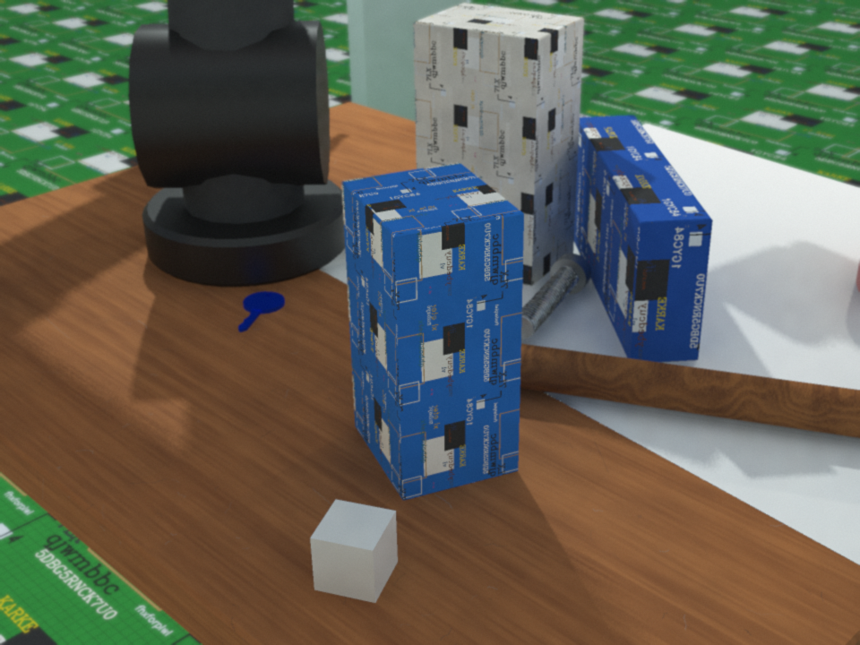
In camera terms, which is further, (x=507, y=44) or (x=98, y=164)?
(x=98, y=164)

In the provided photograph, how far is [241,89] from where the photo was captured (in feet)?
2.408

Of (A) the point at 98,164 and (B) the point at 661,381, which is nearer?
(B) the point at 661,381

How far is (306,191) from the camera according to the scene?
2.735ft

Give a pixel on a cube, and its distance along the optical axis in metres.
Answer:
(354, 550), 0.491 metres

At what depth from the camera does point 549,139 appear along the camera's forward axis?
738mm

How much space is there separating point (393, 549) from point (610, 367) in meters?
0.177

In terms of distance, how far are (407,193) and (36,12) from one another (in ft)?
14.913

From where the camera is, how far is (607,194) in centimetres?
71.3

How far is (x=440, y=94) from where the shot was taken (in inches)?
29.38

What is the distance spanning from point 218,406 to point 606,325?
244 mm

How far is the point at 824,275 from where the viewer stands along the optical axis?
2.552 feet

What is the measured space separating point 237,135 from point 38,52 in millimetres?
3688

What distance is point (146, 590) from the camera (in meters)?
0.546

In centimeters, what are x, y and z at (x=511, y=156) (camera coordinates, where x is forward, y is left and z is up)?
(73.6, -5.1, 10.5)

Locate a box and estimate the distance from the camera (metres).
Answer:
(434, 325), 0.527 metres

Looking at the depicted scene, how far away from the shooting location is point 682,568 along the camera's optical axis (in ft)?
1.700

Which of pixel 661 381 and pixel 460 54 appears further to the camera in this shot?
pixel 460 54

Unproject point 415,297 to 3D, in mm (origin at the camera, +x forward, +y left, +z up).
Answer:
(517, 7, 11)
